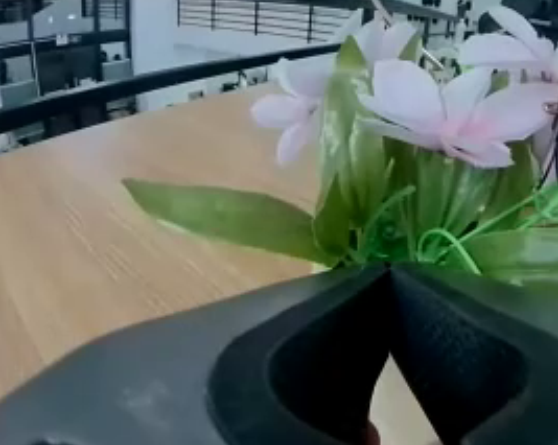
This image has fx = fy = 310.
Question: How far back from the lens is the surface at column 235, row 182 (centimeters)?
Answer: It's about 34.8 centimeters away.

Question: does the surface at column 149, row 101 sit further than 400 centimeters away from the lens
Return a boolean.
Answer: true

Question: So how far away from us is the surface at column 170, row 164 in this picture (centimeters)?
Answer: The surface at column 170, row 164 sits about 37.8 centimeters away.

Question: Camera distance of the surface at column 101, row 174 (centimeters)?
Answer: About 35.6 centimeters from the camera.

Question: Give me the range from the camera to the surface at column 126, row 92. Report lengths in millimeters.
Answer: Roughly 531 millimeters.

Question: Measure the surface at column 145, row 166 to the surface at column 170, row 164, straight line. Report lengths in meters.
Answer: ~0.028 meters

